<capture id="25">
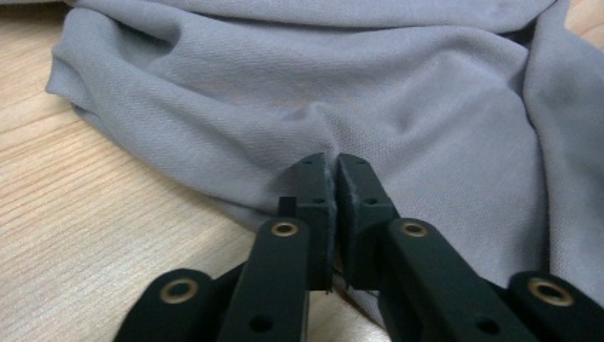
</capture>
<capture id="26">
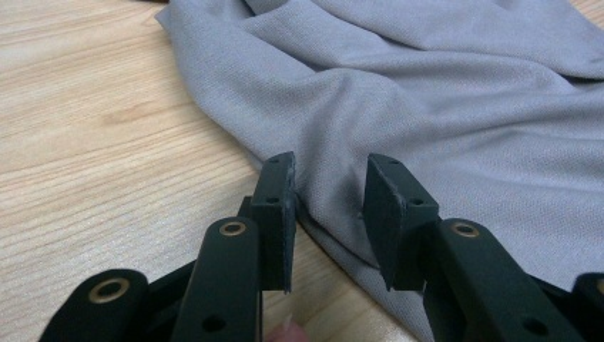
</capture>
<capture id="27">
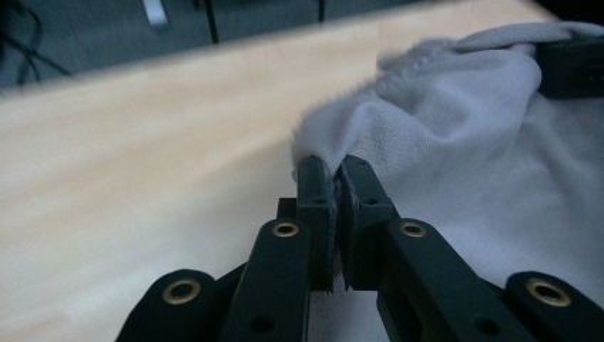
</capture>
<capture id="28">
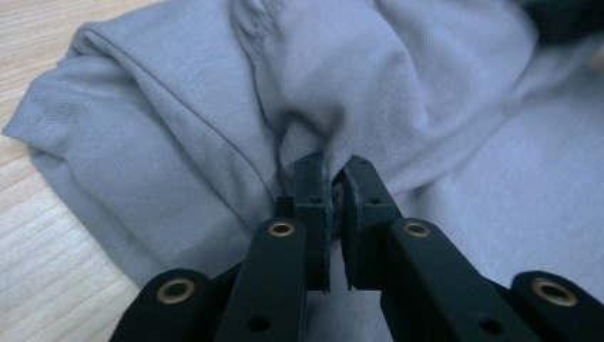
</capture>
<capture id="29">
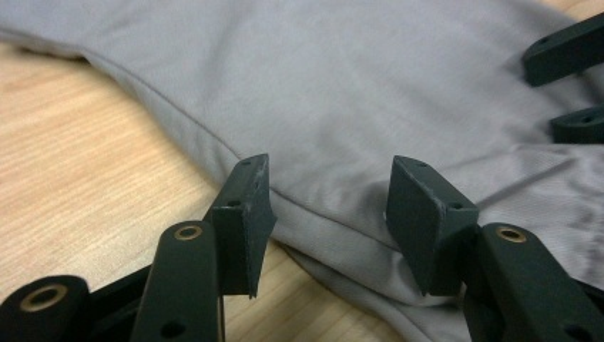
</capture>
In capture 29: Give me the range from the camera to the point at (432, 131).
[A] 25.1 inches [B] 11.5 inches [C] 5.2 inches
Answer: C
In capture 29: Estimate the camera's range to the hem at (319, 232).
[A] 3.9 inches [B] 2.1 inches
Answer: A
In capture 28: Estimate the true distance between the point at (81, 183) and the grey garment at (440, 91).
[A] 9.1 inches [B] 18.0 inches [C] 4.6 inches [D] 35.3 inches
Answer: C
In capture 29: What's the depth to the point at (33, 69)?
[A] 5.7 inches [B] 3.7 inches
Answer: A
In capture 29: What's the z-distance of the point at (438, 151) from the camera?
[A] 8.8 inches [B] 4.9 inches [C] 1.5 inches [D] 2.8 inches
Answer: B
